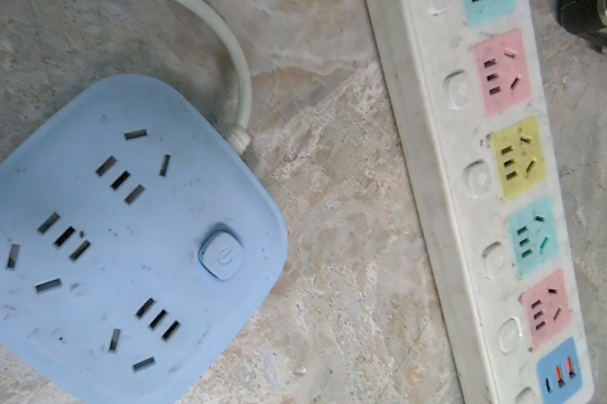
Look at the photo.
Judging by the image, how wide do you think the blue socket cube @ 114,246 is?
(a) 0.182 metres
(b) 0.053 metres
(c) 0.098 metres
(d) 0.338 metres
c

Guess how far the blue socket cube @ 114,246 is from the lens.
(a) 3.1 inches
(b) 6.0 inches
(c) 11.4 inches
b

